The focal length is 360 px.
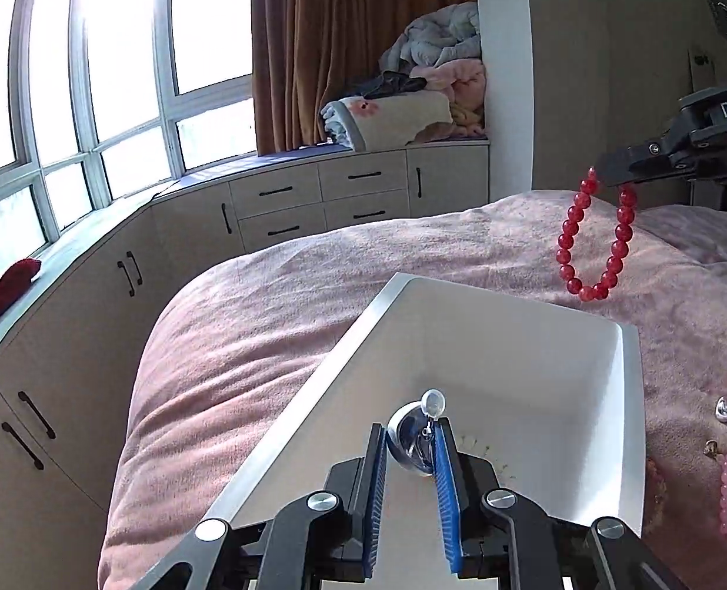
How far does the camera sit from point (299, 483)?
0.564 feet

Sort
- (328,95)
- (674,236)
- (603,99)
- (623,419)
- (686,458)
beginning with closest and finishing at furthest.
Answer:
(623,419) → (686,458) → (674,236) → (603,99) → (328,95)

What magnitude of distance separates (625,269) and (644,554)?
0.462 m

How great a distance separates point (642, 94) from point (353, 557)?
6.349ft

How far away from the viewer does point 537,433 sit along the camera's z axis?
0.249m

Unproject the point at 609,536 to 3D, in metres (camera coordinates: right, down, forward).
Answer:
(0.049, 0.047, 0.048)

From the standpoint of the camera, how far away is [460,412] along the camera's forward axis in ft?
0.921

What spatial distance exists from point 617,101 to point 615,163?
1.601m

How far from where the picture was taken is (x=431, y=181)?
4.815 feet

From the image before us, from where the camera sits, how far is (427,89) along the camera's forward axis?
1318 mm

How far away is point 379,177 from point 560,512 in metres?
1.397

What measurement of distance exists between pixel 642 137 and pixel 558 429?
1.746 metres

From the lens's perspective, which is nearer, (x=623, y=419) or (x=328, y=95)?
(x=623, y=419)

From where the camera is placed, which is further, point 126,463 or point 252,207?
point 252,207

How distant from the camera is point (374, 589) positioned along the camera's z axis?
0.168m

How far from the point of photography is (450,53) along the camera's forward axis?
1267 millimetres

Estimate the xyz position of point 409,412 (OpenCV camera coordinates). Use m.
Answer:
(0.015, 0.040, 0.117)

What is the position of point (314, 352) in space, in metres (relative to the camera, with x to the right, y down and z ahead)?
(-0.050, 0.057, 0.357)

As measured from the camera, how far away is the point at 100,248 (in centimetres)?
89.1

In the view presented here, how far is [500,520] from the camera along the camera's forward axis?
0.062 meters

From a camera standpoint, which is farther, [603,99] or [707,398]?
[603,99]

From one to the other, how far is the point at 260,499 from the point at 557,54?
144.6 centimetres

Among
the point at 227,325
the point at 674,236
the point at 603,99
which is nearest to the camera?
the point at 227,325
